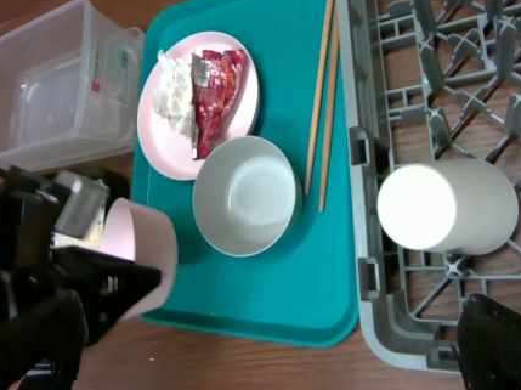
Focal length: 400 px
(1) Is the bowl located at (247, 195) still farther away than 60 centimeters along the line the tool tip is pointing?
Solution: Nope
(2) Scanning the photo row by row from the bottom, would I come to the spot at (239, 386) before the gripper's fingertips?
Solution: Yep
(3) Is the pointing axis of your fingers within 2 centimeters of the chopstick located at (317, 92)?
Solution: Nope
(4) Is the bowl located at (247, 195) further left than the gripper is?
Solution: Yep
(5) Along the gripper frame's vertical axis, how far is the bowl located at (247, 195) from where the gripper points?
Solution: Down 13.6 centimeters
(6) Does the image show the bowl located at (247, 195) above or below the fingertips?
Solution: Above
